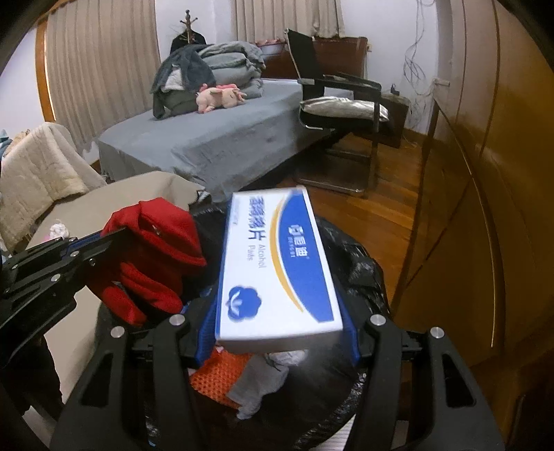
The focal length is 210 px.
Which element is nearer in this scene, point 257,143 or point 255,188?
point 257,143

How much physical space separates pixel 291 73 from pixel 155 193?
240.1cm

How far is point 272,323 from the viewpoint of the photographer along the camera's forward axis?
8.1cm

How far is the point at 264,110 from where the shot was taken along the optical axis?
99.7cm

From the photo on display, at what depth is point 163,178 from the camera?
0.433 metres

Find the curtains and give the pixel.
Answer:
[104,69]

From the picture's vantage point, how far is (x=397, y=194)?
117.4 cm

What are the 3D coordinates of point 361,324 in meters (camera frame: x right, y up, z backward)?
(0.033, -0.038, -0.073)

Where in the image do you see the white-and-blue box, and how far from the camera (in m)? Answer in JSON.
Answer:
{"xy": [277, 270], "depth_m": 0.101}

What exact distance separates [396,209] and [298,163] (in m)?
0.718

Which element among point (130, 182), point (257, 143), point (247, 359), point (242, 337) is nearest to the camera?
point (242, 337)

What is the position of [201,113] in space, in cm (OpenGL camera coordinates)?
(-45.8, 68.0, -108.4)

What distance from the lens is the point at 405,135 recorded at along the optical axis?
174.8 cm

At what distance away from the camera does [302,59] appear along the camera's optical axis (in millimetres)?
852

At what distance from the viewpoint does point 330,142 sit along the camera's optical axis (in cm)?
162.5

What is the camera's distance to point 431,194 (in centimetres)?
72.4

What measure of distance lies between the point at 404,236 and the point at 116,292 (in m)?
1.105

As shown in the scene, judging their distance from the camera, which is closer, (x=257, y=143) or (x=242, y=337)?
(x=242, y=337)

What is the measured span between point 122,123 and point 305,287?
2.217m
